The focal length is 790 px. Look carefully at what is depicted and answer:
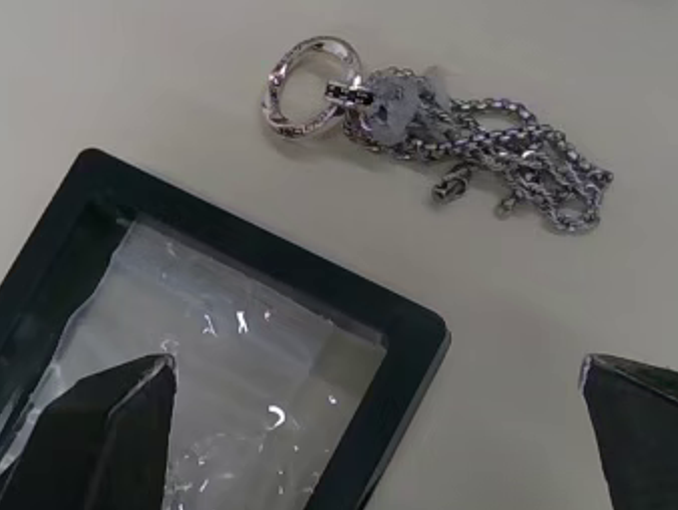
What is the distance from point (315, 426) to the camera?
13.0 cm

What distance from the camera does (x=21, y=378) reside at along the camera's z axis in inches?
5.27

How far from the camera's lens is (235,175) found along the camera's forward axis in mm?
152

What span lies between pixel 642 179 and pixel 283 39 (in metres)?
0.073

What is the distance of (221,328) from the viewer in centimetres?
13.9

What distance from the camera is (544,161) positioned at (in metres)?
0.139

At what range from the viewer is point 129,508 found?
73mm

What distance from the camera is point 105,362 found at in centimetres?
14.0

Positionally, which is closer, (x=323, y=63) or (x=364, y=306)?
(x=364, y=306)

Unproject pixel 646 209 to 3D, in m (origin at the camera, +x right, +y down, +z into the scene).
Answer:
(0.053, -0.008, 0.138)

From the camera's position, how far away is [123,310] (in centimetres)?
14.1

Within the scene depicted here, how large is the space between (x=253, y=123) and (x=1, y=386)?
0.220ft

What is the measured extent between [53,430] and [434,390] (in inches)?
3.01

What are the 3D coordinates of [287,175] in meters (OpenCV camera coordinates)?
(-0.010, -0.015, 0.150)

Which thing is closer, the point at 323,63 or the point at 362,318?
the point at 362,318

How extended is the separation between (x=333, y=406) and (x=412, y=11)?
7.8 centimetres

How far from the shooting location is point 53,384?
13.8 cm

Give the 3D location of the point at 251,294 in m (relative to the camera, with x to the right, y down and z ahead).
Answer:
(-0.015, 0.007, 0.136)

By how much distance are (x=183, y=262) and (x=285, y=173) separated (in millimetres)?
27

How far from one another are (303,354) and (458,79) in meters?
0.060
